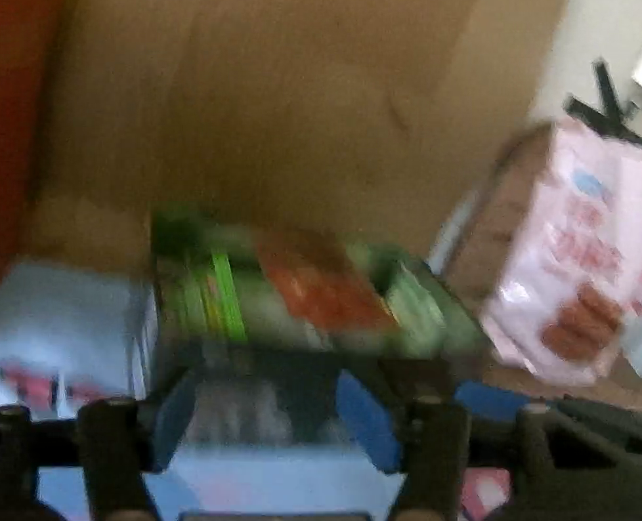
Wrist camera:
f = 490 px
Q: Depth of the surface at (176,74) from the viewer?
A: Roughly 0.294 m.
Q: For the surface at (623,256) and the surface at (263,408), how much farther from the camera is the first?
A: Roughly 0.171 m.
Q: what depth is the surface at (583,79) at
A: Roughly 0.398 m.
